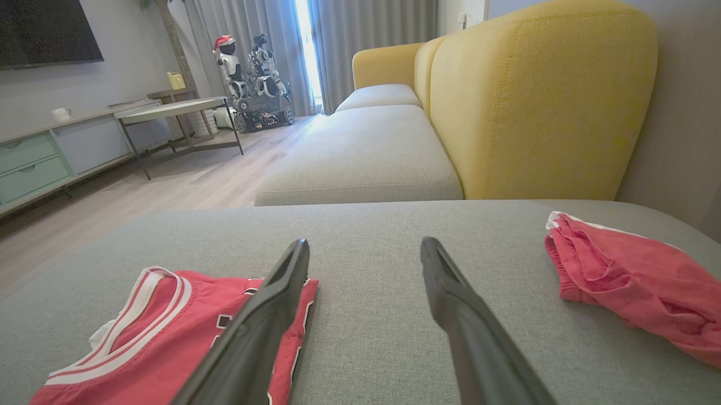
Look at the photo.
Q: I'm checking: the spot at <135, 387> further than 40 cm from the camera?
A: no
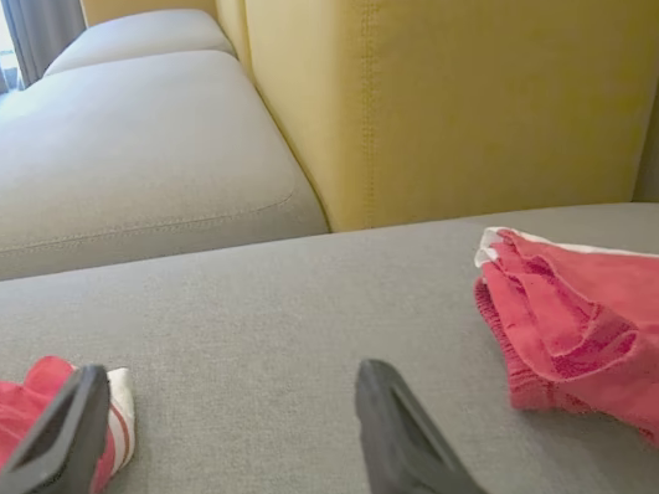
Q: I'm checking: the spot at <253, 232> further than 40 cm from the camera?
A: yes
